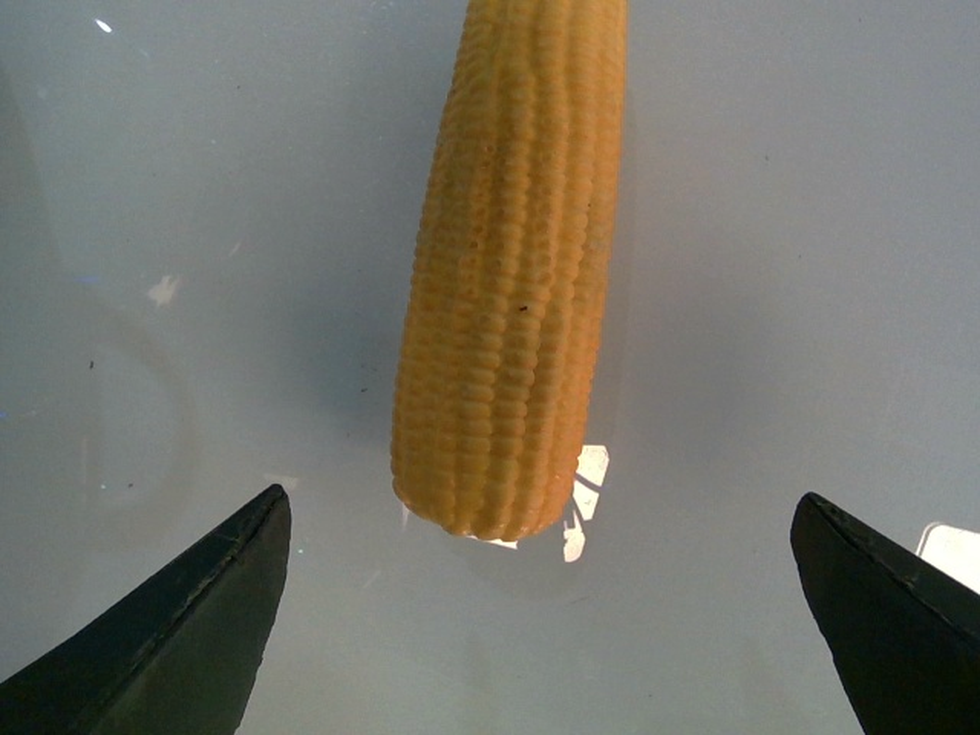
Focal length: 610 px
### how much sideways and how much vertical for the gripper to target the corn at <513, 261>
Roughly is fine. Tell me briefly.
Roughly 0.00 meters left and 0.02 meters up.

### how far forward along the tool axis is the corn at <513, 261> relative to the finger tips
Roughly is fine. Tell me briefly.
Roughly 0.06 meters ahead of the tips.

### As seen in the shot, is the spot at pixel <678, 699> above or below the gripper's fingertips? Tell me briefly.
In the shot, the spot at pixel <678, 699> is below the gripper's fingertips.

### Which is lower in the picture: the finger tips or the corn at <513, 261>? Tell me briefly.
The finger tips are lower in the picture.

